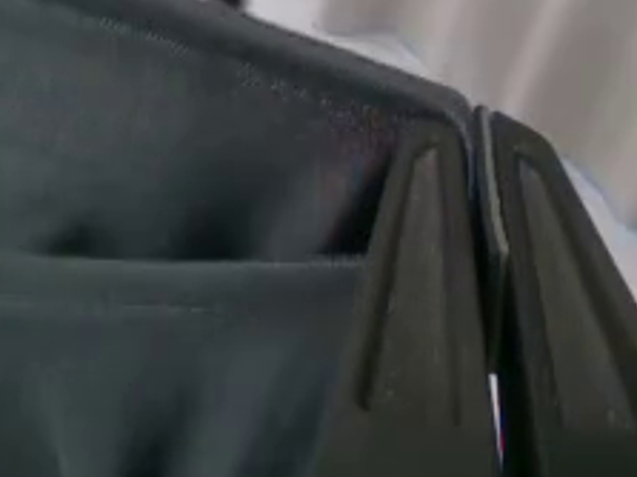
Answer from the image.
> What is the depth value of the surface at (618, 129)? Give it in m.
roughly 1.46 m
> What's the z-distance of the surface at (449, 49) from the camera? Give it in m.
roughly 1.58 m
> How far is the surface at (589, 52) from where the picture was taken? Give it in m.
roughly 1.39 m
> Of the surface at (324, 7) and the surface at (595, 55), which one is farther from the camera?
the surface at (324, 7)
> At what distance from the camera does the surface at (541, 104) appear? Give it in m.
roughly 1.47 m
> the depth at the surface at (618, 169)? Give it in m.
roughly 1.49 m
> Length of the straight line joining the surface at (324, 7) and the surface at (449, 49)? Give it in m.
roughly 0.26 m
